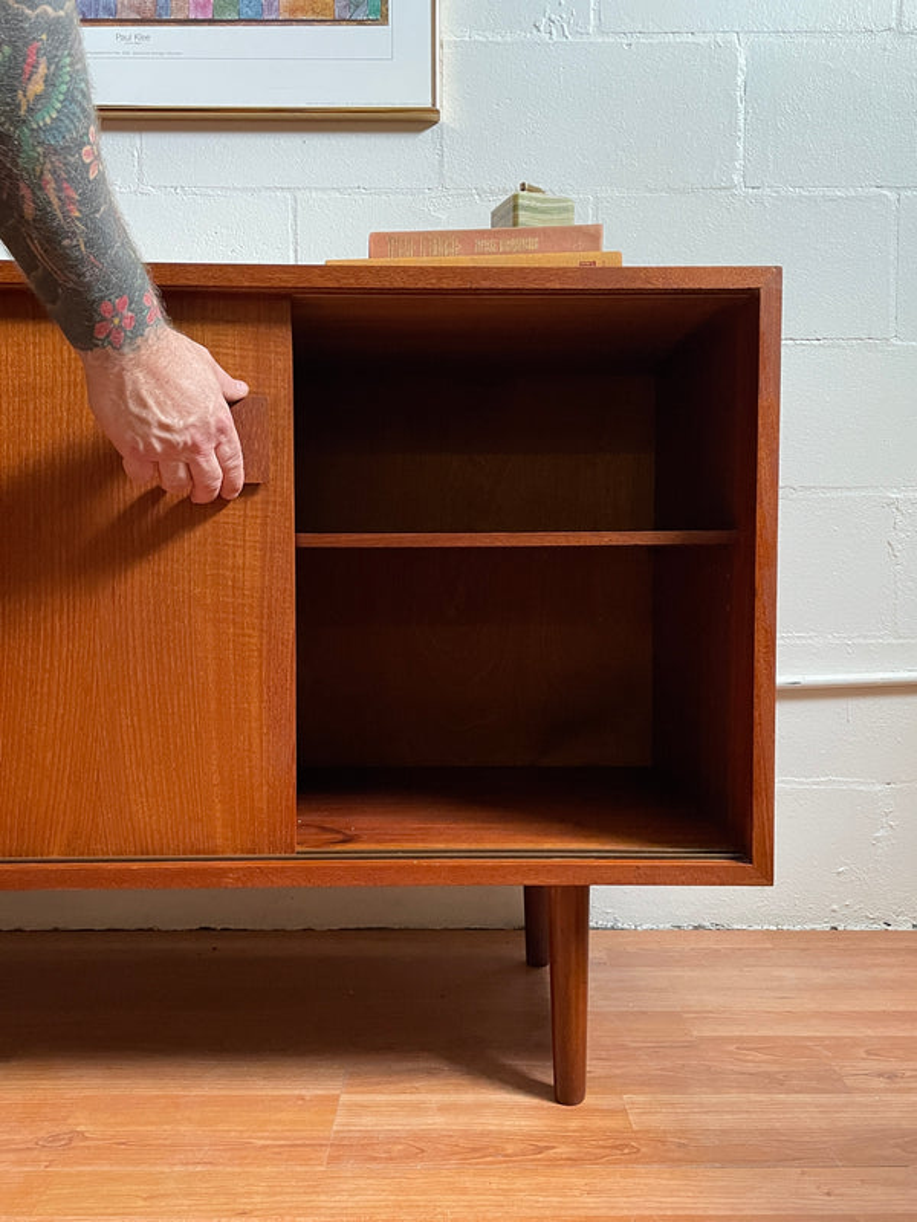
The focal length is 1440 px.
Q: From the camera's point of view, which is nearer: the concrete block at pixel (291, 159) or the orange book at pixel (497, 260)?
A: The orange book.
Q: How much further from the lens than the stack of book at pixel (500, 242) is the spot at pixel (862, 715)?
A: 0.42 m.
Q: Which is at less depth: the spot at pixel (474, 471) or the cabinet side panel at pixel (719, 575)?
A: The cabinet side panel at pixel (719, 575).
